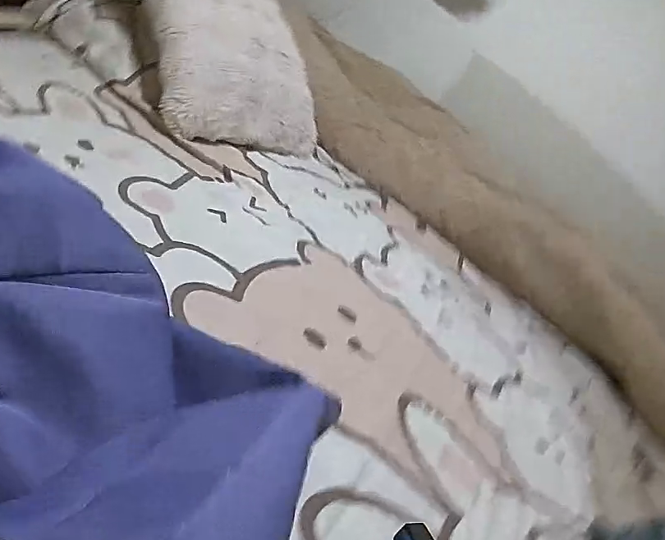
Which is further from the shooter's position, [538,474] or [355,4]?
[355,4]

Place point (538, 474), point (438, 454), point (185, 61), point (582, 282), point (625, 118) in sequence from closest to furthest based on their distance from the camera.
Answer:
point (438, 454), point (538, 474), point (185, 61), point (582, 282), point (625, 118)

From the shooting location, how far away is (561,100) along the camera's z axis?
1.169 m

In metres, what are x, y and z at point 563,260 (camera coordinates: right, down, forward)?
(0.481, -0.043, 0.987)

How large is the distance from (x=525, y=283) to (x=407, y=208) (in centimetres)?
28.8

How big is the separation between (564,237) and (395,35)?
68.1 centimetres

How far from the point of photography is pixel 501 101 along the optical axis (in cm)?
122.0

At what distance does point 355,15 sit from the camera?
1.277 m

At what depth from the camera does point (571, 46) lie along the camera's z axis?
112.0 cm

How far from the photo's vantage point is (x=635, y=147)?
1.128 meters

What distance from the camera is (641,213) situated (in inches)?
45.68

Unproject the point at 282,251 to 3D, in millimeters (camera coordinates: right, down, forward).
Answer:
(-60, -23, 607)

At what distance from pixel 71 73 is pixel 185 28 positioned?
20.1cm

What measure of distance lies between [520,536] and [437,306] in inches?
15.44

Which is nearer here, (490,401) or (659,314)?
(490,401)

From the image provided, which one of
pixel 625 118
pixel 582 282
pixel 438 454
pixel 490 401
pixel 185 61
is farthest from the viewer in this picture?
pixel 625 118

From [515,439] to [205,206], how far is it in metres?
0.468

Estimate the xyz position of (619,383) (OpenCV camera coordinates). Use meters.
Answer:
(0.652, 0.211, 0.990)

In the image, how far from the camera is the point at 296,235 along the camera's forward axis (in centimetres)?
67.7

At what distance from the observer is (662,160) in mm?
1109

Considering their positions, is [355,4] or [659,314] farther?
[355,4]

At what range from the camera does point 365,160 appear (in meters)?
1.043

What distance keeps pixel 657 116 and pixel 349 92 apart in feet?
2.612
